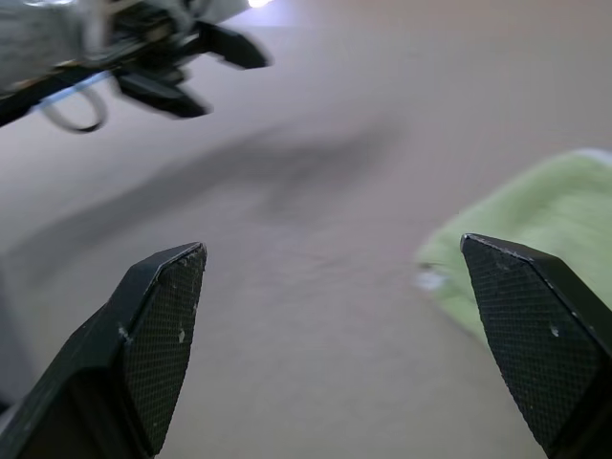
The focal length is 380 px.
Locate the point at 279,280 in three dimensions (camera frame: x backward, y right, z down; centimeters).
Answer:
(-23.8, -1.3, 3.2)

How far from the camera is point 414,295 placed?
0.205m

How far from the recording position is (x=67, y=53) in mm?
280

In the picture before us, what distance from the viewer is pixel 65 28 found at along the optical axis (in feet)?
0.885

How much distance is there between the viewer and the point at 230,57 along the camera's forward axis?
12.00 inches

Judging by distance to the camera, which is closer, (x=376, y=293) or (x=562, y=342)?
(x=562, y=342)

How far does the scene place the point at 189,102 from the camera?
0.839 ft

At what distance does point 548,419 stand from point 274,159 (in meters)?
0.289

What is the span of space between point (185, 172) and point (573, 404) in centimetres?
33.9

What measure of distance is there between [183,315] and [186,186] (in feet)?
0.886

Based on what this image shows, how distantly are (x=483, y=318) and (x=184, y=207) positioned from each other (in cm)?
27.0

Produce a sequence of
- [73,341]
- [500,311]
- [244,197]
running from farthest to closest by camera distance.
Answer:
[244,197] → [500,311] → [73,341]

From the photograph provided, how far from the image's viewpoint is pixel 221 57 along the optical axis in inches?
12.14

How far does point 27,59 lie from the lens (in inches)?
10.84

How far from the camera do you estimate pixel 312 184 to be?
0.296 metres

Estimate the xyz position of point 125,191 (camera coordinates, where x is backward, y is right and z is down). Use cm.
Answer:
(-35.8, -16.7, -3.6)

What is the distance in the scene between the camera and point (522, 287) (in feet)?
0.249

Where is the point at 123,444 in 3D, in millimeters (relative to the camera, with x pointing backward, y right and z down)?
(-62, -30, 36)

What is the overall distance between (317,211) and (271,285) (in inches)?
2.62

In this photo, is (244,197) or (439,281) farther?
(244,197)

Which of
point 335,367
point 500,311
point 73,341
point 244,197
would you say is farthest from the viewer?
point 244,197

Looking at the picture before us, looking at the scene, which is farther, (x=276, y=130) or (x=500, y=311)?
(x=276, y=130)

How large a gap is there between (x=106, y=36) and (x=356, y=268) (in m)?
0.230
